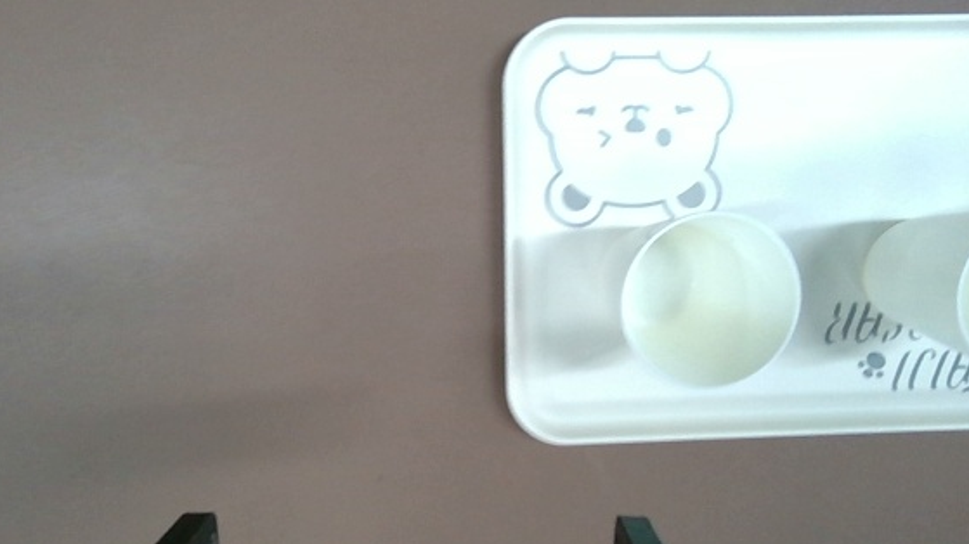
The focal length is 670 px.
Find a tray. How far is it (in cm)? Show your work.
Pixel: (827, 127)
Endpoints: (754, 17), (759, 434)
Size in pixels = √((759 − 754)² + (434 − 17)²) = 417 px
Real size ≈ 22.5 cm
Distance from the camera = focal length × real size ÷ size in pixels = 670 × 22.5 ÷ 417 = 36.2 cm
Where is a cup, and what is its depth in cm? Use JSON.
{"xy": [935, 269], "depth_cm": 30.6}
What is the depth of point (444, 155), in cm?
35.2
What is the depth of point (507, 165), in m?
0.342
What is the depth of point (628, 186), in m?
0.356
